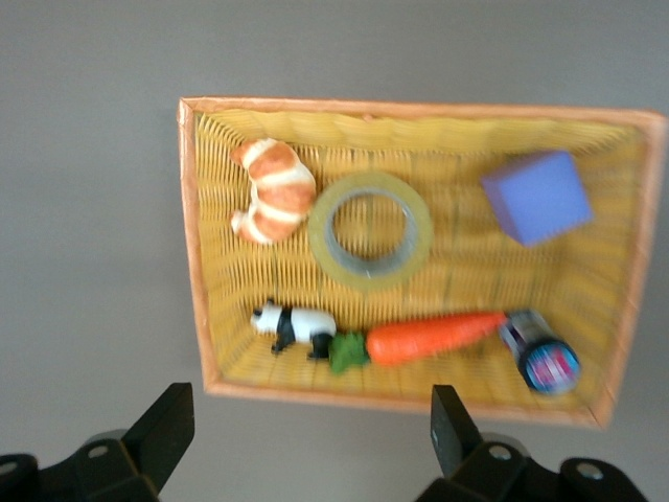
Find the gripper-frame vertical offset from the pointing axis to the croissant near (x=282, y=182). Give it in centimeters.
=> 11 centimeters up.
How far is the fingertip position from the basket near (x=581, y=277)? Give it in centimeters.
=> About 33 centimeters.
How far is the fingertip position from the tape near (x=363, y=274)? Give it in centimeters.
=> About 23 centimeters.
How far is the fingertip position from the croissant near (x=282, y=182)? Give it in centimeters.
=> About 24 centimeters.
